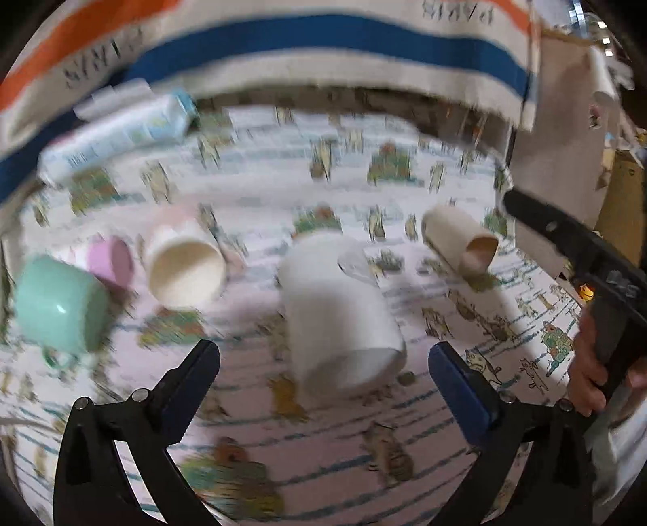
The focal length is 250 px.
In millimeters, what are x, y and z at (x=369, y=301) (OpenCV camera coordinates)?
(30, 20, 153)

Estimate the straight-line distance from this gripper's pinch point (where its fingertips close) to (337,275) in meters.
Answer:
0.05

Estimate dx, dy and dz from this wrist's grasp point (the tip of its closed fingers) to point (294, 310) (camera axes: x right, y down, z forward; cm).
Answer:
(-1.8, -0.8, 3.4)

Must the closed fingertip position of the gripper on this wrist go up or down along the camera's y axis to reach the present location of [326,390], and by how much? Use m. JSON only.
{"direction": "down", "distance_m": 0.043}

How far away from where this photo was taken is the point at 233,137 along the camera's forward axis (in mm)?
230

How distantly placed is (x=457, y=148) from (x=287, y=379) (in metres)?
0.41

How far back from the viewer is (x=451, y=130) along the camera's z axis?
322mm

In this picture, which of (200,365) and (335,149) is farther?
(335,149)

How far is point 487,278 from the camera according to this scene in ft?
1.02

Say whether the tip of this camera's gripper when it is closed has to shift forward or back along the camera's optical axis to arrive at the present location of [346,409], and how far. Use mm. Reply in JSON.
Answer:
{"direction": "forward", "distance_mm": 34}

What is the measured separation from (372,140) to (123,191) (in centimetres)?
31.2

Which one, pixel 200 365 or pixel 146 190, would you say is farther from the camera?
pixel 146 190

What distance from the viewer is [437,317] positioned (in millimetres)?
244

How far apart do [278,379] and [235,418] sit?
48 mm

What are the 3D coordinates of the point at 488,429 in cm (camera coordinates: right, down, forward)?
(4.9, 4.7, 5.0)

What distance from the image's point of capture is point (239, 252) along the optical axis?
30.7cm

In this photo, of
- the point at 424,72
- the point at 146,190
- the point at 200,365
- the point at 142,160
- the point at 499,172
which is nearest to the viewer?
the point at 200,365

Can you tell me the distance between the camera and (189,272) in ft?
0.82

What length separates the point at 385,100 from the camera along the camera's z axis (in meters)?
0.40

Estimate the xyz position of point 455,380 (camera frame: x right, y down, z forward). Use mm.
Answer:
(49, 41, 75)

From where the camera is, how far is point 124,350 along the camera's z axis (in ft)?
0.57

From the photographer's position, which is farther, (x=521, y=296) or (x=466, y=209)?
(x=466, y=209)

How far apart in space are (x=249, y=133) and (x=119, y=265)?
0.21m

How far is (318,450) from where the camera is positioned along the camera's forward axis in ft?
0.45

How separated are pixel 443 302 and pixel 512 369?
11.5 centimetres

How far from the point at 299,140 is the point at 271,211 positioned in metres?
0.10

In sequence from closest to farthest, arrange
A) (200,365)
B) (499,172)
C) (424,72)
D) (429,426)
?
1. (200,365)
2. (429,426)
3. (424,72)
4. (499,172)
